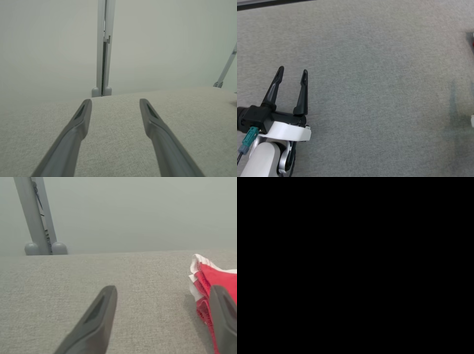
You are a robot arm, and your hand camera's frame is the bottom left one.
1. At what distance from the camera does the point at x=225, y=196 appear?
The point at x=225, y=196 lies at roughly 60.4 cm from the camera.
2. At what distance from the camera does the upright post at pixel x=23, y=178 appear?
The upright post at pixel x=23, y=178 lies at roughly 61.8 cm from the camera.
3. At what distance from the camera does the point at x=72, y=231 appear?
The point at x=72, y=231 lies at roughly 68.3 cm from the camera.
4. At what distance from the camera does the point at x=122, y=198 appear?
The point at x=122, y=198 lies at roughly 62.6 cm from the camera.
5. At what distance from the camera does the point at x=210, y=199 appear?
The point at x=210, y=199 lies at roughly 61.1 cm from the camera.
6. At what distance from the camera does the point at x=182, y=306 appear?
The point at x=182, y=306 lies at roughly 23.8 cm from the camera.
